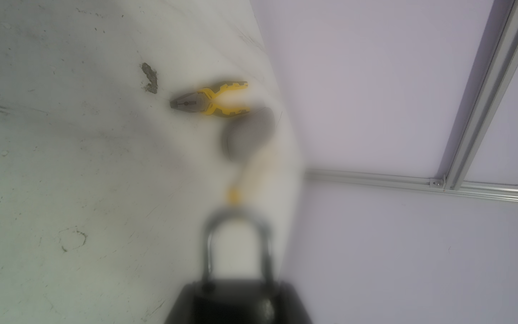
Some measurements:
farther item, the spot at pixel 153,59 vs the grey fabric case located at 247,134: the grey fabric case located at 247,134
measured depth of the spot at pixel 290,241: 78 centimeters
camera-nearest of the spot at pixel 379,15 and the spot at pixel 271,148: the spot at pixel 379,15
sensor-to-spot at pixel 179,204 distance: 31 centimeters
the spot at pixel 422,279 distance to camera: 62 centimeters
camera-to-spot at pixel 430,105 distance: 54 centimeters
